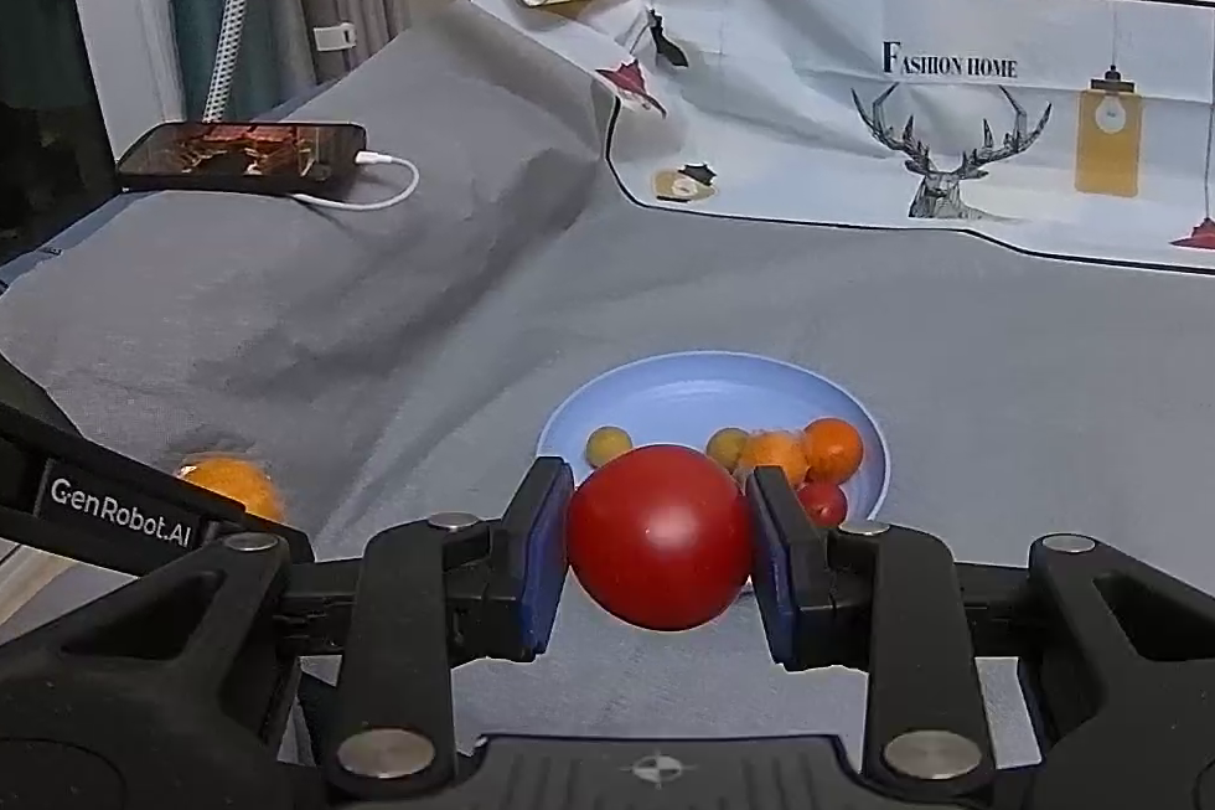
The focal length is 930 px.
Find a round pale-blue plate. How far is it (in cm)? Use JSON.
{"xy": [672, 395], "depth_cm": 58.1}
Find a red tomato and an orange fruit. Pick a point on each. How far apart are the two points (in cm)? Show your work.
Red tomato: pixel (658, 529), depth: about 11.9 cm
Orange fruit: pixel (831, 439), depth: about 50.8 cm
Offset in the image plane: about 11.2 cm
Depth offset = 50.8 - 11.9 = 38.9 cm
Distance = sqrt(offset in the image plane^2 + depth offset^2) = sqrt(11.2^2 + 38.9^2) = 40.5 cm
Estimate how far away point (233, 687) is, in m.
0.066
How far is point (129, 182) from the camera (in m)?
0.518
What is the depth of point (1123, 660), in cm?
6.5
